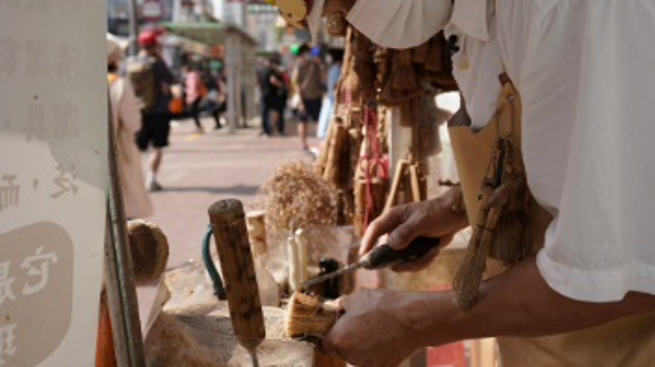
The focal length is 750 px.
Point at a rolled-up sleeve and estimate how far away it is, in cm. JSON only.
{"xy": [613, 143], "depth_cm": 66.2}
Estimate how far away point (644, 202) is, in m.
0.67
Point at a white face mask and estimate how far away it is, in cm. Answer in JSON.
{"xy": [401, 6], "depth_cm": 88.6}
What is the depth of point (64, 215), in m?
0.56
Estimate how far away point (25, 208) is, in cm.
53.0
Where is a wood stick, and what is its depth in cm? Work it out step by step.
Pixel: (238, 269)
Edge pixels: (223, 201), (258, 341)
Span in the image = sqrt((258 - 223)^2 + (341 - 201)^2) = 144 px
Actual span: about 15.8 cm
Distance = focal length * actual span / span in the image = 750 * 15.8 / 144 = 82.3 cm
